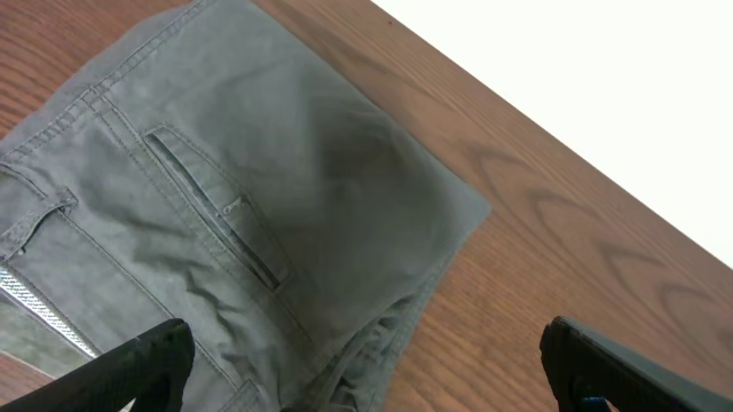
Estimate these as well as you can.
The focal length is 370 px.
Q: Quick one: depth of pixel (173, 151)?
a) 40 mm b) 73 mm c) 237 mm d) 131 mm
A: c
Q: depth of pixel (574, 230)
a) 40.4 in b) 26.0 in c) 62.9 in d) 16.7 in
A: d
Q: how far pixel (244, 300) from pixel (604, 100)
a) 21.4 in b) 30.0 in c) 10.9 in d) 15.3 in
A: d
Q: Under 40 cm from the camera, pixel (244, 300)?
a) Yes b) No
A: a
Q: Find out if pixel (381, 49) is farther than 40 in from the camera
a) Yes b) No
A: b
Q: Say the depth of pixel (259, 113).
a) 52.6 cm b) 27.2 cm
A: b
